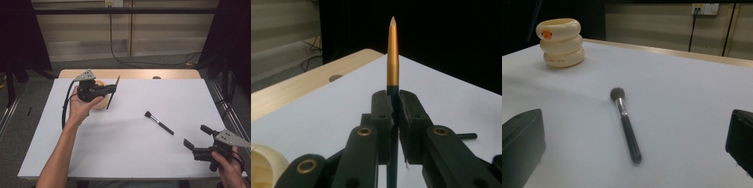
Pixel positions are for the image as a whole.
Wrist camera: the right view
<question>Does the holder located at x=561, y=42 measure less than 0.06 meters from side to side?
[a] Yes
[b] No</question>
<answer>b</answer>
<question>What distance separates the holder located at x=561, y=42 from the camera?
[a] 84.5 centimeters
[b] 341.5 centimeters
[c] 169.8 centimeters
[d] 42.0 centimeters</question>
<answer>d</answer>
